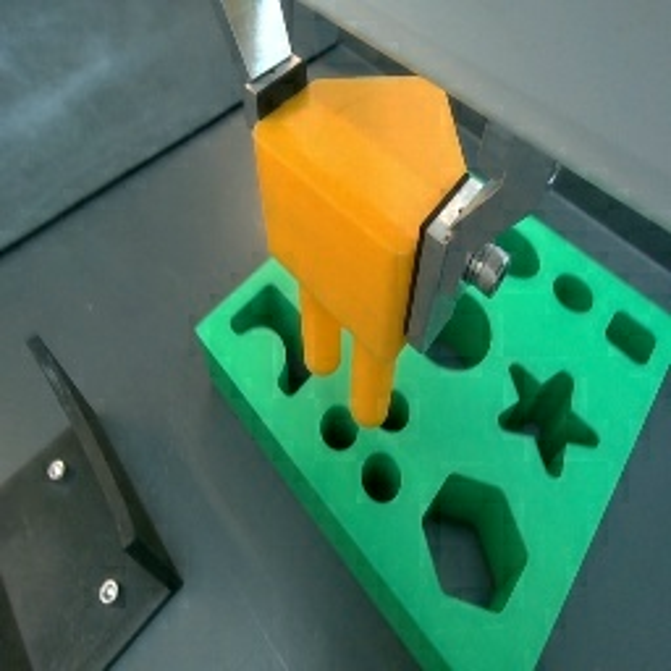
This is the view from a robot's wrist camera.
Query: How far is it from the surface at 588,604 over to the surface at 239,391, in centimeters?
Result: Somewhere around 23.0 centimeters.
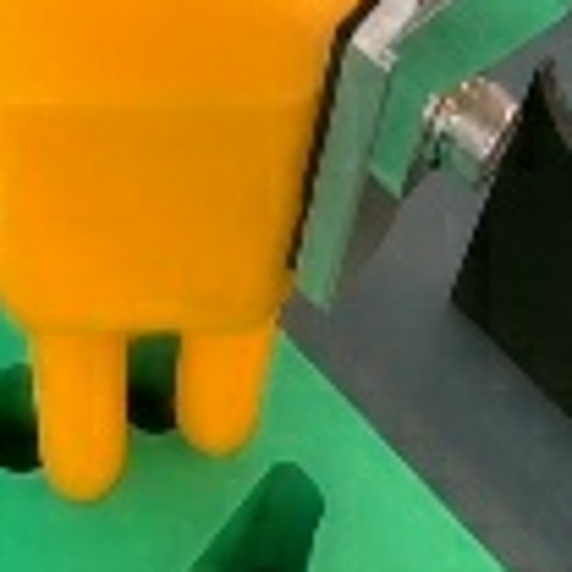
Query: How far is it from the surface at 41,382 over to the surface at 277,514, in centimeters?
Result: Somewhere around 7.3 centimeters.
